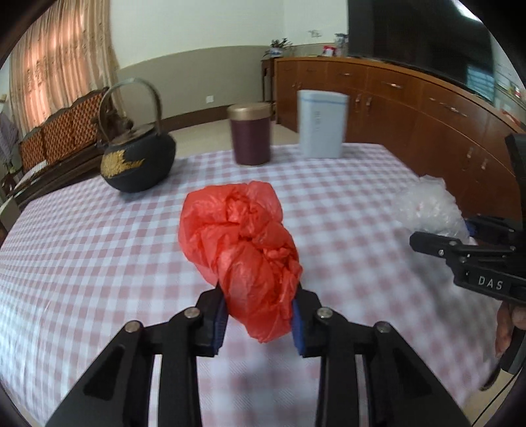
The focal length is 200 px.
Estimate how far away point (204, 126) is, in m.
2.114
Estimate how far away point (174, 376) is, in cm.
4.3
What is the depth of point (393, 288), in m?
0.157
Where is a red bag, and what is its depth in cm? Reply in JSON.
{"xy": [240, 243], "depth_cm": 10.0}
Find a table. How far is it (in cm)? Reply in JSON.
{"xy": [99, 230], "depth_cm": 23.8}
